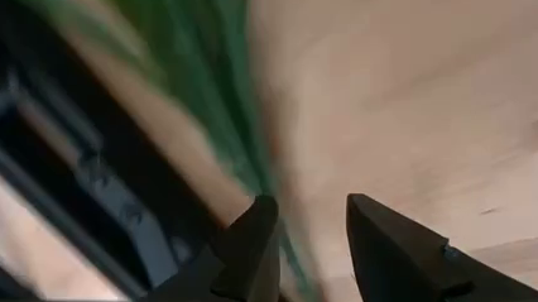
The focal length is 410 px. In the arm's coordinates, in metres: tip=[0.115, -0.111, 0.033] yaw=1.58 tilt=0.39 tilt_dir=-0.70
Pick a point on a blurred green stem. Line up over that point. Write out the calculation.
Blurred green stem: pixel (299, 279)
Spot straight below the gripper: (337, 114)
Gap right in the image ~ -0.010 m
Gap up in the image ~ -0.103 m
Image right, in the arm's axes = (cos(yaw), sin(yaw)) = (cos(1.58), sin(1.58)) = (-0.009, 1.000)
Image up, in the arm's axes = (-sin(yaw), cos(yaw)) = (-1.000, -0.009)
Move = gap right * image right + gap up * image up = -0.010 * (-0.009, 1.000) + (-0.103) * (-1.000, -0.009) = (0.103, -0.009) m
Target = tip + move = (0.115, -0.111) + (0.103, -0.009) = (0.218, -0.120) m
Distance to move = sqrt(0.103**2 + (-0.009)**2) = 0.103 m
Lined up before the move (within 0.02 m)? 0.103 >= 0.02, so no
